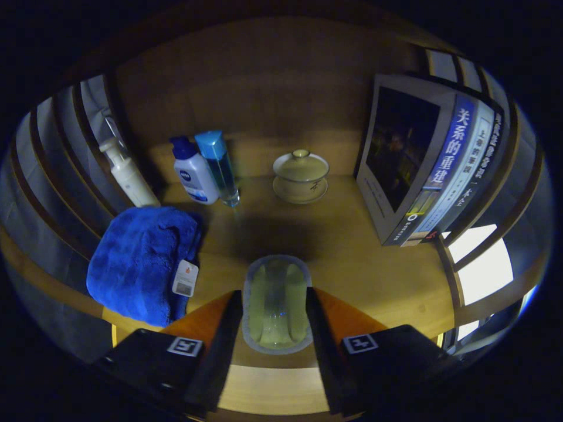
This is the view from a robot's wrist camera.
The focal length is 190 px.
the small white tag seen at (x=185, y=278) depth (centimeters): 21
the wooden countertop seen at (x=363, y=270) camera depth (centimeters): 23
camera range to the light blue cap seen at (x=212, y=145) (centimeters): 23
